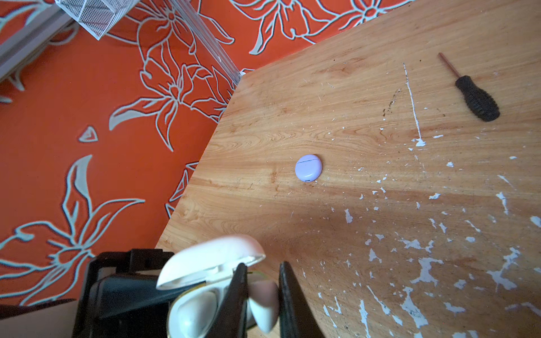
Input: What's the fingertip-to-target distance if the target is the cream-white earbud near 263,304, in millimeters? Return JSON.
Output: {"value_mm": 13}
